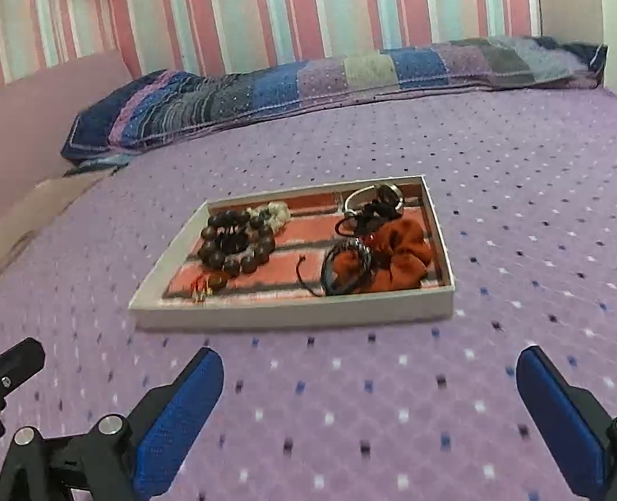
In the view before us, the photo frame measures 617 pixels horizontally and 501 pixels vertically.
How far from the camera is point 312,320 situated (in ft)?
1.014

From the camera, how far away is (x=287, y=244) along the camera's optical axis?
0.449m

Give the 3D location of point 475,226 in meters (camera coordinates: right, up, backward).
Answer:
(0.198, 0.029, -0.391)

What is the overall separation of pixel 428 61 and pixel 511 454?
1.169 m

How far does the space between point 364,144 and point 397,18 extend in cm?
117.6

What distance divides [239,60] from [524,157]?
1.597m

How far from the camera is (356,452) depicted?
207 millimetres

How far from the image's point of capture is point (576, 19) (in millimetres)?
908

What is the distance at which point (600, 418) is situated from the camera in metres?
0.055

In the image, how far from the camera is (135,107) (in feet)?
4.427

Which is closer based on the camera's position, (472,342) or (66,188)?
(472,342)

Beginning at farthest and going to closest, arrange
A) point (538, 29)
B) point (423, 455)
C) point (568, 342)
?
point (538, 29) → point (568, 342) → point (423, 455)

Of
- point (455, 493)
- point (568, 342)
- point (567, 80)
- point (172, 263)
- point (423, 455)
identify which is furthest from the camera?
point (567, 80)

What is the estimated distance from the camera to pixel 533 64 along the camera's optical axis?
956mm

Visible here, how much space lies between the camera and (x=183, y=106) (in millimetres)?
1240

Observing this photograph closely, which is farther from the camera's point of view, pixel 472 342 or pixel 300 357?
pixel 300 357

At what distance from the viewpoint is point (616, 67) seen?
0.806m

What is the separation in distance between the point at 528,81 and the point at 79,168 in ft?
5.640

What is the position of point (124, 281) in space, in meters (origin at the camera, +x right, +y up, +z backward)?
(-0.269, -0.044, -0.470)

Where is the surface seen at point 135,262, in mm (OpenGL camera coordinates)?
(-274, -18, -515)

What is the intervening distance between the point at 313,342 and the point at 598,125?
32.17 inches

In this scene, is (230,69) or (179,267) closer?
(179,267)

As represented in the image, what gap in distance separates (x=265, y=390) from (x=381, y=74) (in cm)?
106.3
